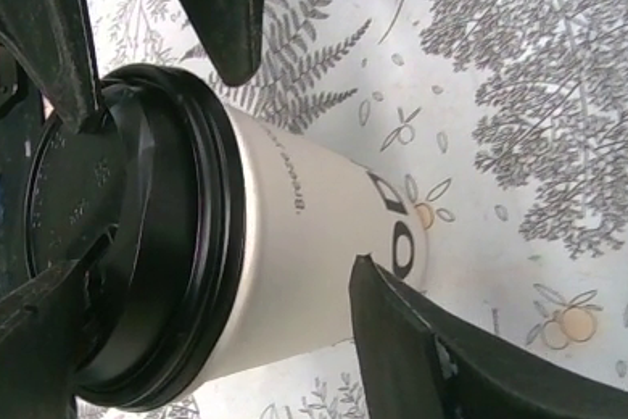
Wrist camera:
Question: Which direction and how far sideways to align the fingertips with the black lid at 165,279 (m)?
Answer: left by 0.011 m

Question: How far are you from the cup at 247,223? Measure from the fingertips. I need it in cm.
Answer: about 1.6 cm

